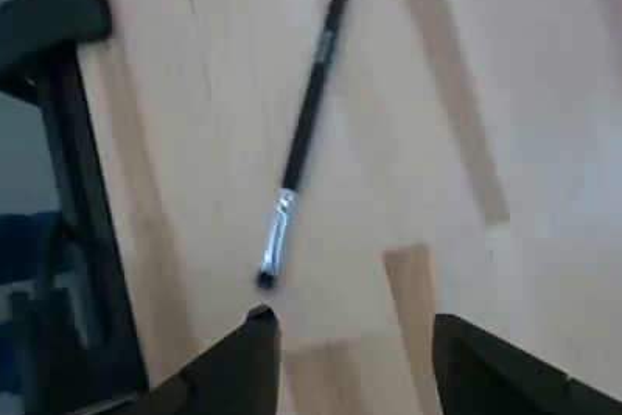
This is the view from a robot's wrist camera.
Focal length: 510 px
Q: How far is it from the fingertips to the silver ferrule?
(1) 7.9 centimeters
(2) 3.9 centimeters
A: 1
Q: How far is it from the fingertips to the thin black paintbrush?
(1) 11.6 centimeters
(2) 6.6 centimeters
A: 1
